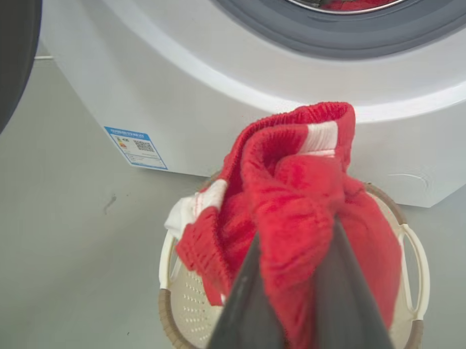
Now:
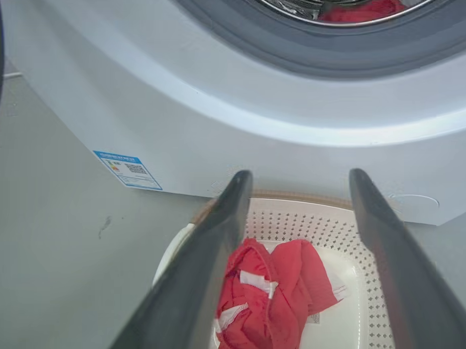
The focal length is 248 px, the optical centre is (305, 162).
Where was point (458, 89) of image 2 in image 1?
[443, 70]
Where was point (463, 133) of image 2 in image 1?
[448, 110]
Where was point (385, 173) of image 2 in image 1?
[378, 151]
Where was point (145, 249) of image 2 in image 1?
[149, 225]
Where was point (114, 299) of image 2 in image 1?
[119, 270]
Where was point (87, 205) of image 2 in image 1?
[93, 183]
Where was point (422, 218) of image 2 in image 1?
[412, 200]
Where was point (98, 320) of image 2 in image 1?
[104, 289]
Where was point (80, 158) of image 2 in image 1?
[86, 139]
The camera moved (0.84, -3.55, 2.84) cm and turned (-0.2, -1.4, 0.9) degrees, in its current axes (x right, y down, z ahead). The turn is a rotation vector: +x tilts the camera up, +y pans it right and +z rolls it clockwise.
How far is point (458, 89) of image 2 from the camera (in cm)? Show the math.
In image 1: (443, 70)
Lens distortion: small
With the camera's turn undone = (443, 70) rotated by (0.2, 1.4, -0.9) degrees = (450, 65)
Parallax in y = 65 - 89 = -24 px
Pixels from centre = 65 - 162 = -97 px
Depth = (focal length · move down - pixels from centre · move ahead) / parallax = (248 · (-3.55) - (-97) · 2.84) / (-24) = (-880.4 - (-275.48)) / (-24) = -604.92 / (-24) = 25.2 cm
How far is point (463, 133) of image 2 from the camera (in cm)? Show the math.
In image 1: (448, 110)
Lens distortion: small
With the camera's turn undone = (448, 110) rotated by (0.2, 1.4, -0.9) degrees = (455, 106)
Parallax in y = 106 - 133 = -27 px
Pixels from centre = 106 - 162 = -56 px
Depth = (focal length · move down - pixels from centre · move ahead) / parallax = (248 · (-3.55) - (-56) · 2.84) / (-27) = (-880.4 - (-159.04)) / (-27) = -721.36 / (-27) = 26.7 cm
